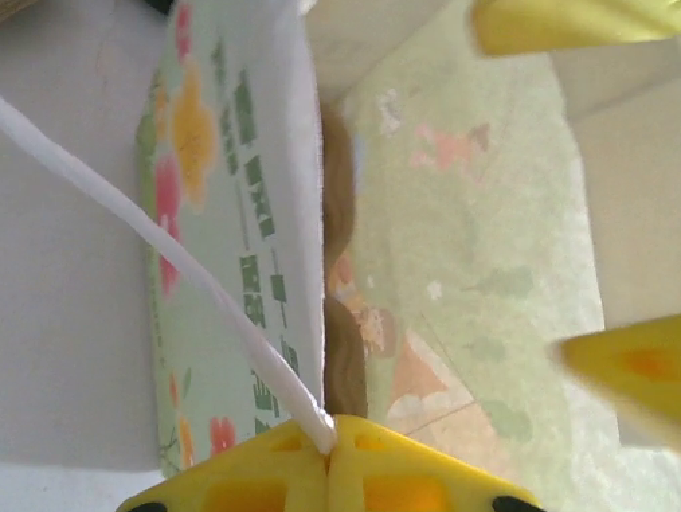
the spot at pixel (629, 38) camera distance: 0.13 m
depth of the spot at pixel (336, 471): 0.07 m
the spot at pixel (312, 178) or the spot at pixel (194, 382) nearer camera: the spot at pixel (312, 178)
